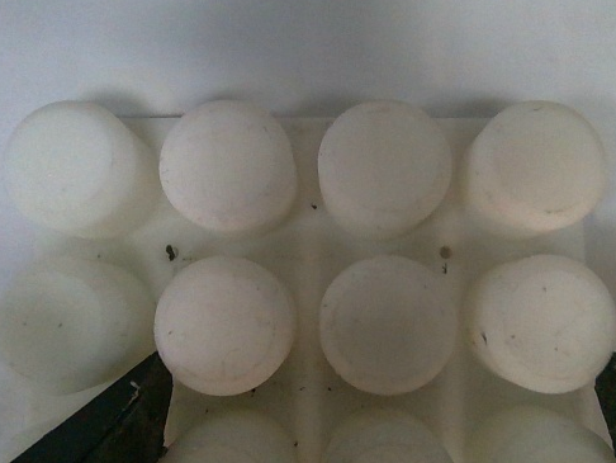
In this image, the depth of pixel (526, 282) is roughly 8.6 cm.
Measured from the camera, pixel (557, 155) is 9.1 cm away.
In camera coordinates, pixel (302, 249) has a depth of 10.7 cm.
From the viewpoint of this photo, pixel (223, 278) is 8.9 cm away.
